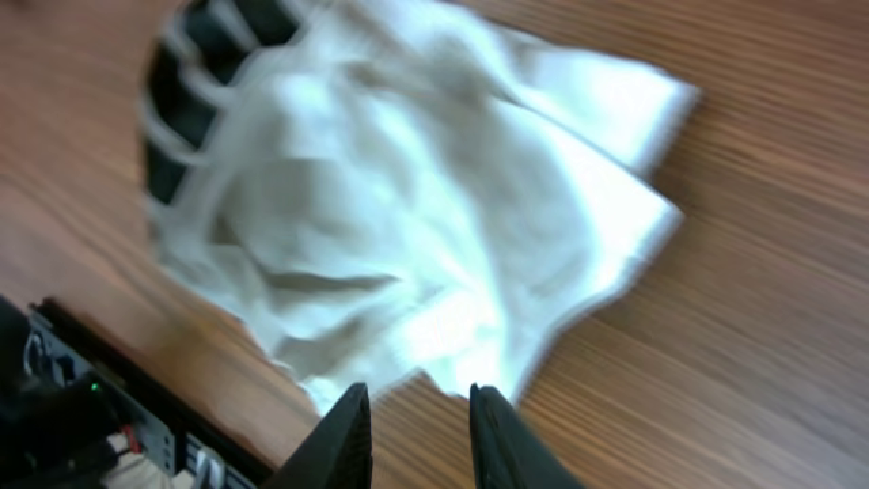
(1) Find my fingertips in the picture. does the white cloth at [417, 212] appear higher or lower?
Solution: Higher.
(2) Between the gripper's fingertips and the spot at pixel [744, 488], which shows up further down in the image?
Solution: The spot at pixel [744, 488].
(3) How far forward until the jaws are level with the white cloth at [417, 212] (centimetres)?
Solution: 10.6 centimetres.
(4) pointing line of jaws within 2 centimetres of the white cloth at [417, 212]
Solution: Yes.
